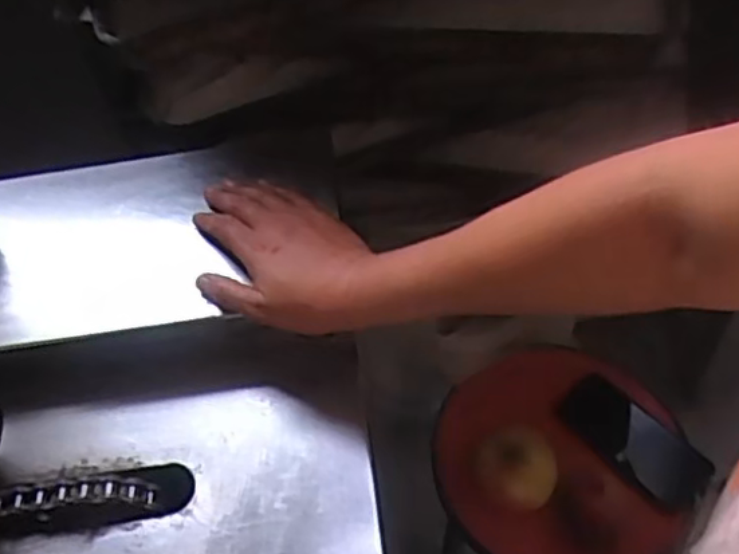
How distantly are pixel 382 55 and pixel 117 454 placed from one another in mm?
417

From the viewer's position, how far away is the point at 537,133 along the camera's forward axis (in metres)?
0.894

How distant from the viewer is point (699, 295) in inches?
15.55

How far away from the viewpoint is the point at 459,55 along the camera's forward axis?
726mm

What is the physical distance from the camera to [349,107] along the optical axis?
818 mm

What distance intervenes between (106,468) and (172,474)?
0.050 metres

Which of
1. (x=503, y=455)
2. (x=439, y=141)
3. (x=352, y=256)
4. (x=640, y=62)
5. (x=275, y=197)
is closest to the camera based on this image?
(x=352, y=256)

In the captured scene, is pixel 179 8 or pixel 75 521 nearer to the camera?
pixel 75 521

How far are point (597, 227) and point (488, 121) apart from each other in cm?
47.3

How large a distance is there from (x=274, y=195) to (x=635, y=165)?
0.283 m

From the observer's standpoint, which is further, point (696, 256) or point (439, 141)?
point (439, 141)

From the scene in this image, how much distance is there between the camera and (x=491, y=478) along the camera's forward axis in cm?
91.6

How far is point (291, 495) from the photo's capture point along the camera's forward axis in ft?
1.767

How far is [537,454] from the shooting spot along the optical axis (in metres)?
0.911

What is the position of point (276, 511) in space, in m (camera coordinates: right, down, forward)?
(-0.061, 0.152, 0.533)

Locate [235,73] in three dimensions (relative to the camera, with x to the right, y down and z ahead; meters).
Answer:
(-0.130, -0.198, 0.750)

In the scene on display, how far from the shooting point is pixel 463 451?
942 millimetres

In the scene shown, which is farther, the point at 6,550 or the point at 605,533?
the point at 605,533

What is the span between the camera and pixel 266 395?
574 mm

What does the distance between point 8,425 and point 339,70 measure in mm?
430

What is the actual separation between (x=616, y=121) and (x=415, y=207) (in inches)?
10.58

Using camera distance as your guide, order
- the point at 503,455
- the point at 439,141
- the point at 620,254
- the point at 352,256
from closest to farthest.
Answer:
the point at 620,254, the point at 352,256, the point at 439,141, the point at 503,455

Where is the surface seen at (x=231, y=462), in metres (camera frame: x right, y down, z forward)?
(-0.096, 0.127, 0.558)
